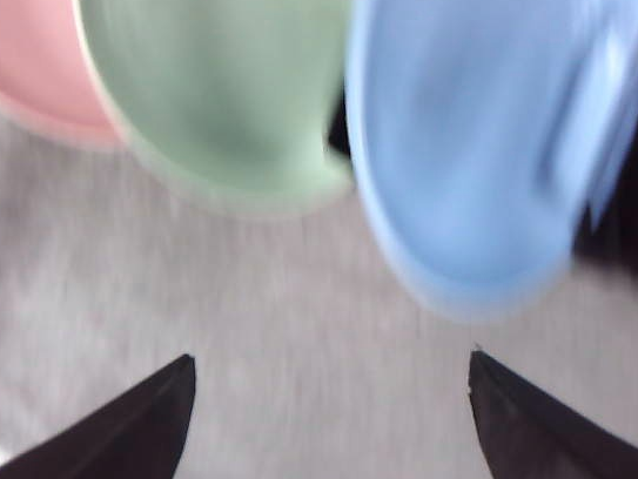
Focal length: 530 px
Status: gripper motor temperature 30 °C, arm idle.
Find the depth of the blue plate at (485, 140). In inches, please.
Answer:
9.6 inches.
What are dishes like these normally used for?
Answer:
Holding or serving food.
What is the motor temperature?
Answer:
The gripper motor temperature is 30 °C.
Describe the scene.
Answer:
Three rounded dishes, pink, green and blue, sit along the top of a blurry view over a greyish surface. Two dark gripper fingers reach in from the bottom corners. Some black areas show beside the blue dish.
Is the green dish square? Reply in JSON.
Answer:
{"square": false, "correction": "The green dish has a rounded edge."}
